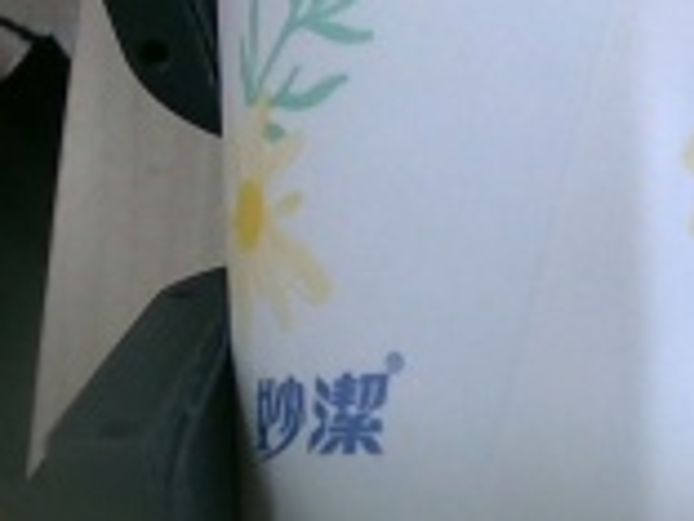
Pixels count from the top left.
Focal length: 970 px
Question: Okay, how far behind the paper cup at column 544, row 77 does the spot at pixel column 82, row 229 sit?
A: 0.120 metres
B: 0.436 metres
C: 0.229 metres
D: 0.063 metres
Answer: A

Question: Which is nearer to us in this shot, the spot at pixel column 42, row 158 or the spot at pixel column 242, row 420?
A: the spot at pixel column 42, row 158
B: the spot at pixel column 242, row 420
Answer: B

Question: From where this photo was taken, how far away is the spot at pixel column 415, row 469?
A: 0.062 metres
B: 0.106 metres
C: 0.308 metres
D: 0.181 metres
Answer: A

